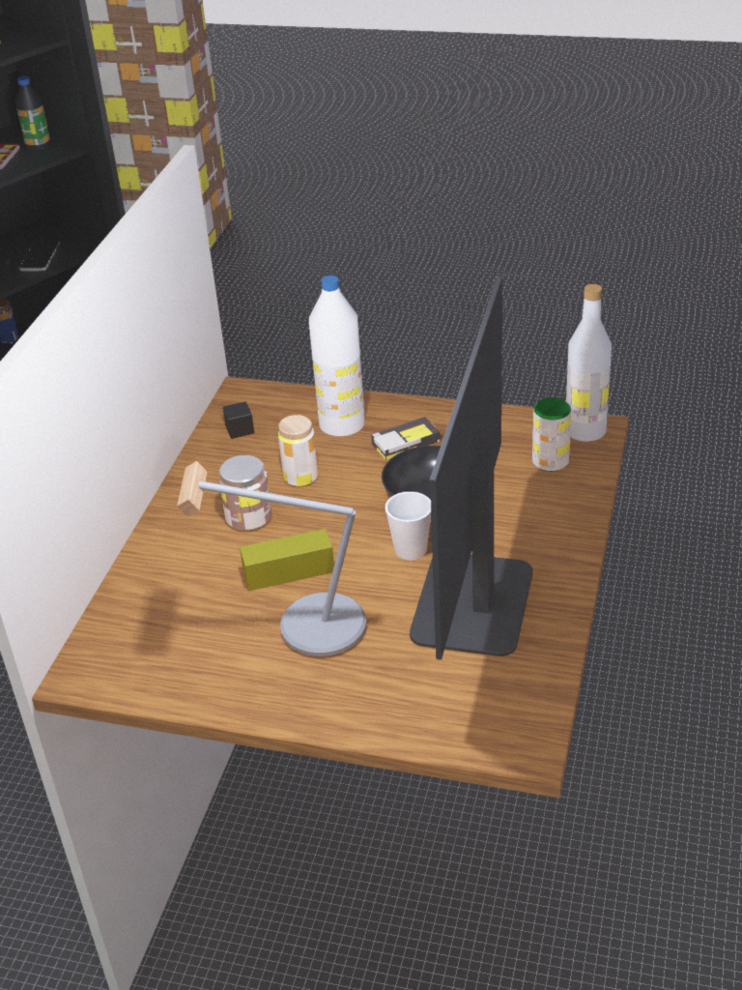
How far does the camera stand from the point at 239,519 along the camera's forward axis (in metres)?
2.309

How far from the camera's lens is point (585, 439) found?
8.125 feet

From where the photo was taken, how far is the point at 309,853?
9.219 feet

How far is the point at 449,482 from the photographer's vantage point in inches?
70.25

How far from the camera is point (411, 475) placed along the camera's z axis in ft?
7.917

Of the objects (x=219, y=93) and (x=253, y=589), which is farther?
(x=219, y=93)

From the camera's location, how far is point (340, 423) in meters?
2.518

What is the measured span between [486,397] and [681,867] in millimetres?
1232

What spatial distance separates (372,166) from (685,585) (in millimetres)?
2667

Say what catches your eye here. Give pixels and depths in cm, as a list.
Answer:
- cube (239,420): 252.6 cm
- cup (409,524): 218.5 cm

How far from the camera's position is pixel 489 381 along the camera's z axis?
6.716ft

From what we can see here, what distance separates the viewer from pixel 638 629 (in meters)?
3.270

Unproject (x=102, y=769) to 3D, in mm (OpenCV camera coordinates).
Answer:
(-469, 479, 2342)

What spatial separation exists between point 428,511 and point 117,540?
1.770 ft

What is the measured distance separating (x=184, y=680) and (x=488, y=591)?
49.1 cm

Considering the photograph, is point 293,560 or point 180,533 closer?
point 293,560

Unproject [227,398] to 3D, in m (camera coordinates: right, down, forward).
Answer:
(-0.285, -0.191, 2.655)

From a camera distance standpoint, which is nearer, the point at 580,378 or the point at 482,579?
the point at 482,579
